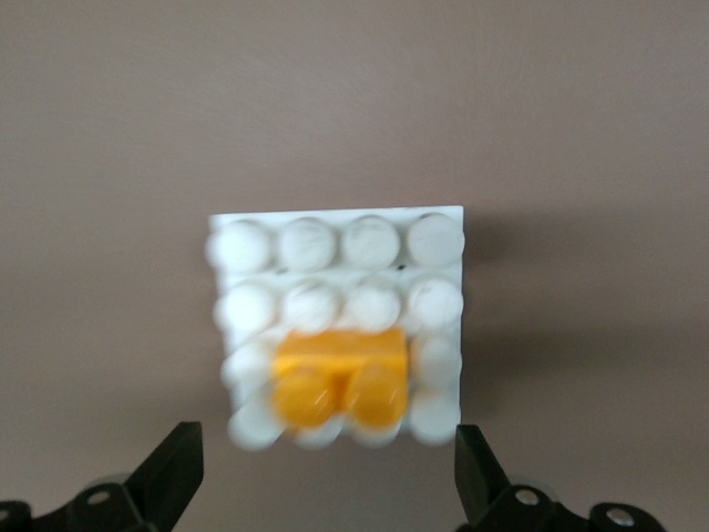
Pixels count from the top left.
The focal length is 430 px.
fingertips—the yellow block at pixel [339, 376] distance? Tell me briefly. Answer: 3.8 cm, roughly.
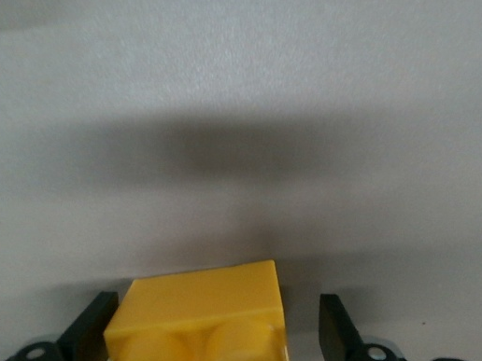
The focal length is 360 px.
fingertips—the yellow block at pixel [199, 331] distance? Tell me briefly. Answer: 3.9 cm, roughly.
